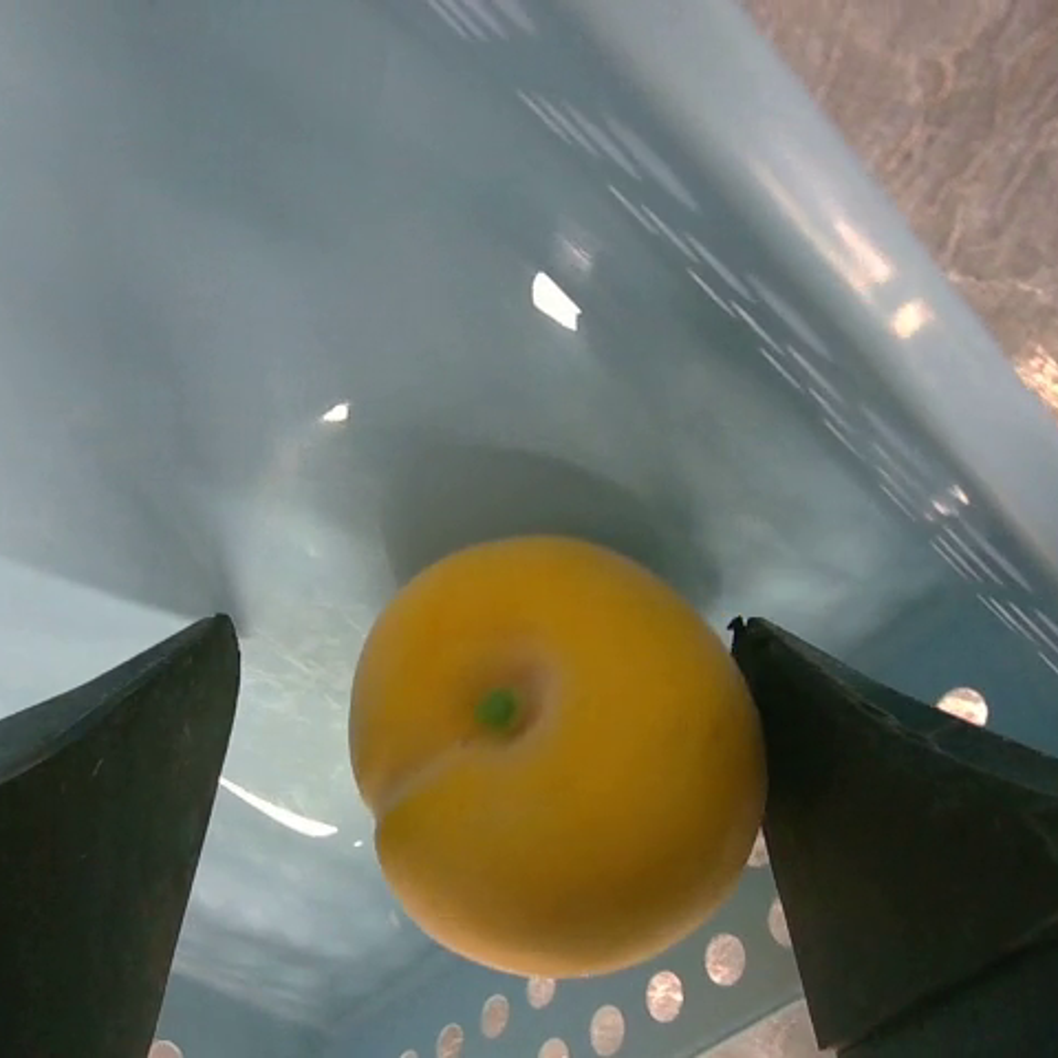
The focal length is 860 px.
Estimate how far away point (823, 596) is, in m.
0.157
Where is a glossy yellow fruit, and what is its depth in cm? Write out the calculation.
Location: (558, 763)
Endpoints: (494, 542), (623, 968)
Size in pixels = √((623 − 494)² + (968 − 542)²) = 445 px
Real size ≈ 6.1 cm
Depth = focal length × real size / size in pixels = 860 × 6.1 / 445 = 11.8 cm
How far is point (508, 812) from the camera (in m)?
0.109
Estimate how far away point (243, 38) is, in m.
0.108
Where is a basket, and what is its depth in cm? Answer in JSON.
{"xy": [117, 333], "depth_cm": 12.7}
